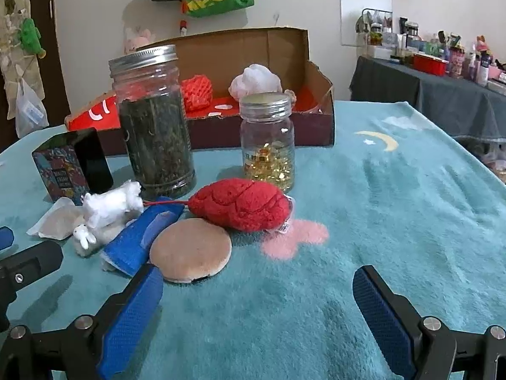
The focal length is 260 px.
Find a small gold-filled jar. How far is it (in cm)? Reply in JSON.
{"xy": [268, 137], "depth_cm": 19.2}
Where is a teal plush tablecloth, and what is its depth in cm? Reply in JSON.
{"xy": [407, 197], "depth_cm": 20.1}
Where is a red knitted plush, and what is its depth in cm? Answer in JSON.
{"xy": [239, 203], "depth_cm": 16.2}
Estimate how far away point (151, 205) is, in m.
0.19
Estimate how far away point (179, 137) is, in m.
0.20
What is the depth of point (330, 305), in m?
0.13
